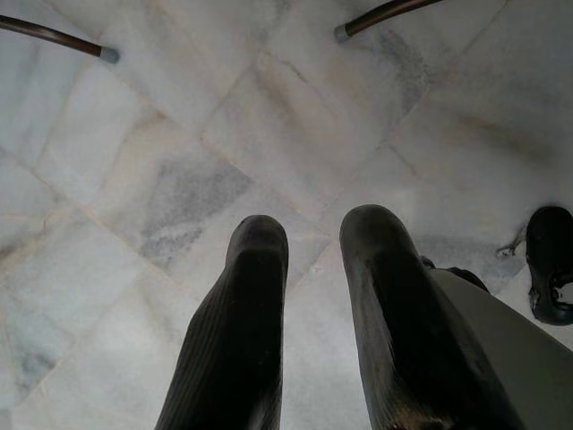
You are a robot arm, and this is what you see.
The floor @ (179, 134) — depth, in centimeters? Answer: In camera coordinates, the floor @ (179, 134) has a depth of 67.5 centimeters.
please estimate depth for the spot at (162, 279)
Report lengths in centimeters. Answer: From where the picture was taken, the spot at (162, 279) is about 70.1 centimeters away.
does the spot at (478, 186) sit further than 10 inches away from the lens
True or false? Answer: true
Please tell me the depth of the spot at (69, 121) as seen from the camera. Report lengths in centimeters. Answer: The spot at (69, 121) has a depth from the camera of 70.5 centimeters.
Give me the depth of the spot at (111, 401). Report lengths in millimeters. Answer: Measured from the camera, the spot at (111, 401) is 737 millimeters away.
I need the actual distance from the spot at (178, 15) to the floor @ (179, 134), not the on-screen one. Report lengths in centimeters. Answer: The vector from the spot at (178, 15) to the floor @ (179, 134) has a length of 21.9 centimeters.
